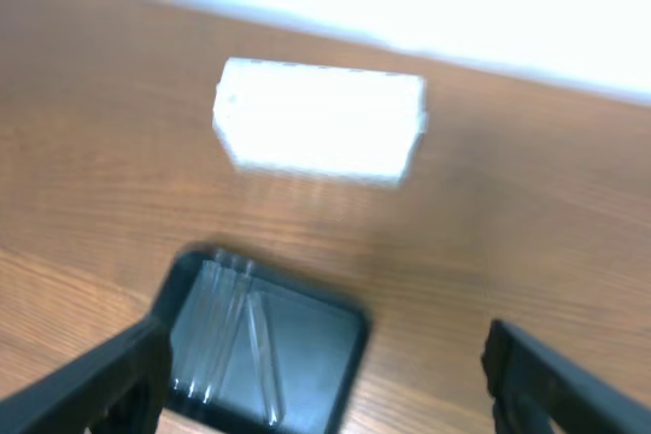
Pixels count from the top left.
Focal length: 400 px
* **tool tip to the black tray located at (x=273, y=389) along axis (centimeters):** 13.5
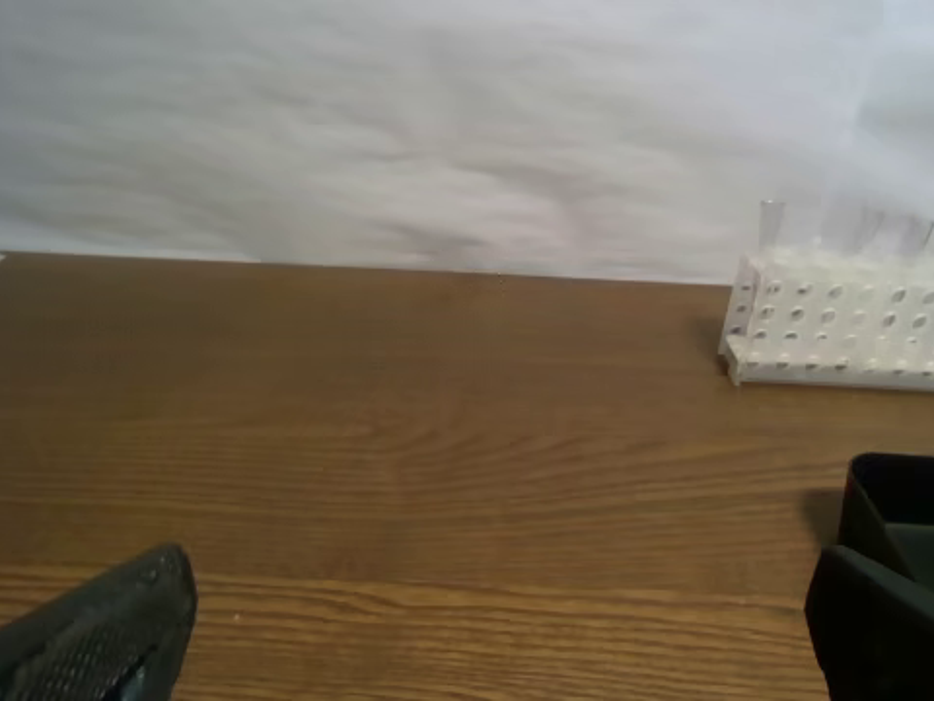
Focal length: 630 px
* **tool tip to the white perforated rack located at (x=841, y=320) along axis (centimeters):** 33.0
